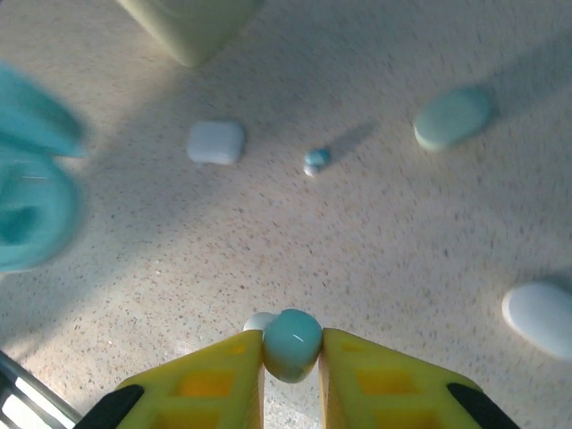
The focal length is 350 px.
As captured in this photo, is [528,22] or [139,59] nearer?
[528,22]

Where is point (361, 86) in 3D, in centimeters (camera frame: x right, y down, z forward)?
(7.2, -12.8, 33.7)

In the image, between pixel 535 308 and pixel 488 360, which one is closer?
pixel 535 308

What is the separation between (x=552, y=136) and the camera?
28.1 cm

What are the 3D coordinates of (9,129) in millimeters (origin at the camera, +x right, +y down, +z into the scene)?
(-74, -24, 92)

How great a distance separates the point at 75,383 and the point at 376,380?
401 mm

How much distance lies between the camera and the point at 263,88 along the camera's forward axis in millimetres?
368

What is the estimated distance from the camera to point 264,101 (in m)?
0.365

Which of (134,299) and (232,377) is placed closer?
(232,377)

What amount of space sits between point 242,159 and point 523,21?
0.931 ft

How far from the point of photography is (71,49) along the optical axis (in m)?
0.467

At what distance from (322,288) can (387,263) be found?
0.060 meters

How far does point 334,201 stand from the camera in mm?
322

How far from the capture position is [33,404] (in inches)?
14.57

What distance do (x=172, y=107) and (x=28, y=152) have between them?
32.1 cm

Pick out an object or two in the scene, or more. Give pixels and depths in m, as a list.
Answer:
- tiny mint-green earbud [292,341]: 0.081 m

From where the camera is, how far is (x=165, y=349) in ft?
1.113

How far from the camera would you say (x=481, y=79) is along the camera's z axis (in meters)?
0.306
